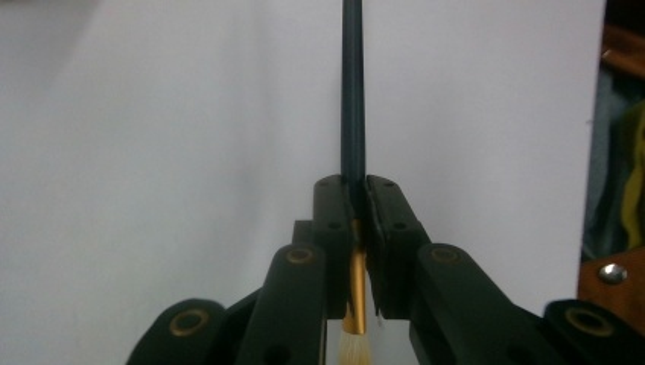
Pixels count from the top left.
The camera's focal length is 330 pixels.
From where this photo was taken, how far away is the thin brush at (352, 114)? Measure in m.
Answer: approximately 0.090 metres
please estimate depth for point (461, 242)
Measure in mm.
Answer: approximately 159 millimetres
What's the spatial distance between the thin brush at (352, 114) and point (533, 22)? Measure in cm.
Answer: approximately 18.6 centimetres
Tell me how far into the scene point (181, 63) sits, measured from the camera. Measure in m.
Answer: approximately 0.154 metres
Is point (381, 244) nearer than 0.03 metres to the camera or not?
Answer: no
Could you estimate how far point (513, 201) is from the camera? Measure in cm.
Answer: approximately 17.0 centimetres
